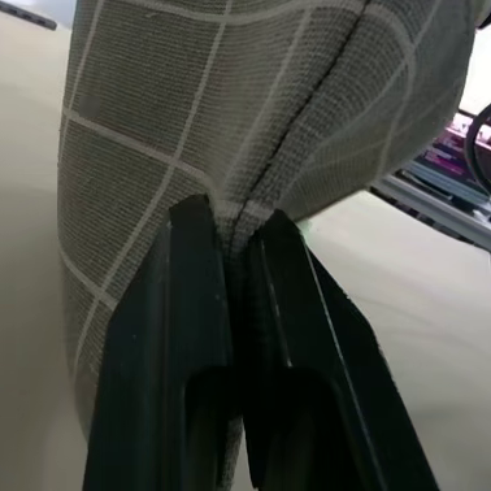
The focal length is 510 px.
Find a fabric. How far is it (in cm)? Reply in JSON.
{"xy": [308, 101], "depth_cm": 7.8}
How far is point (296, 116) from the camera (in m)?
0.077
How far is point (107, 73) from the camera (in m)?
0.138
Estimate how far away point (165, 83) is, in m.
0.125
